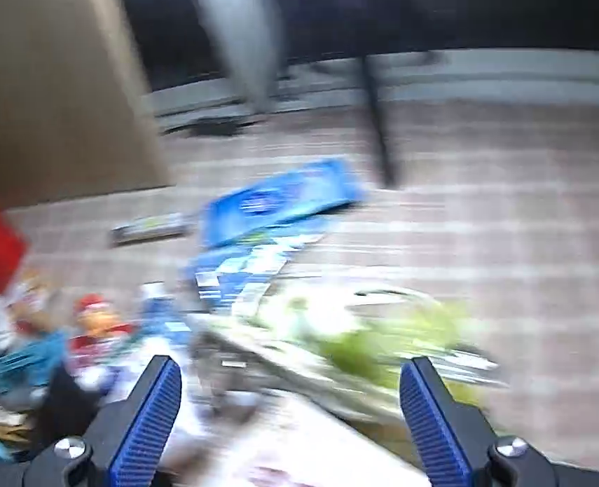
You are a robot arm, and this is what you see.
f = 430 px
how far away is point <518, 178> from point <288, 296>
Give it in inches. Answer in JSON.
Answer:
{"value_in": 8.2}
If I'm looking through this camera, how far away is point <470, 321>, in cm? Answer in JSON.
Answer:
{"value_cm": 25.0}
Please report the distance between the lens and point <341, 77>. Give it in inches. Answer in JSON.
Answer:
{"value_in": 17.4}
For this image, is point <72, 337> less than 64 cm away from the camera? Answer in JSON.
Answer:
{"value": true}
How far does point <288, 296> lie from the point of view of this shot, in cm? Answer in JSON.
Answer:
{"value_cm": 26.3}
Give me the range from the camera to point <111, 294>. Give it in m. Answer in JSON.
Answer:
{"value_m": 0.341}
